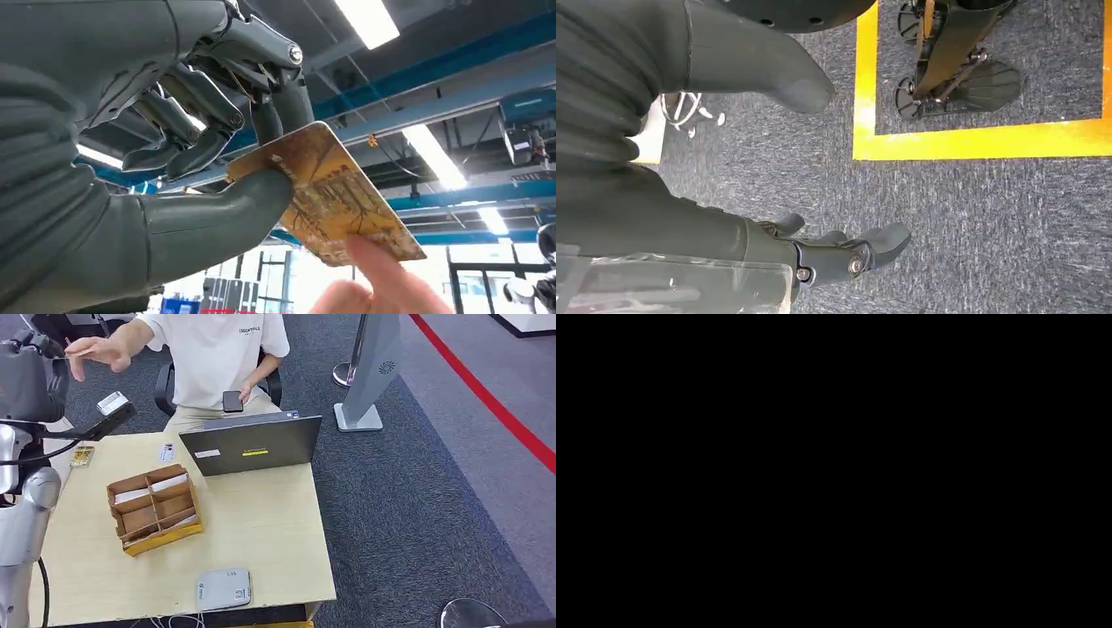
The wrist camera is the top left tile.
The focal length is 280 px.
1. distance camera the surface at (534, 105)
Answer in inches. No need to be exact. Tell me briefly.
From the lens, the surface at (534, 105) is about 60 in away.
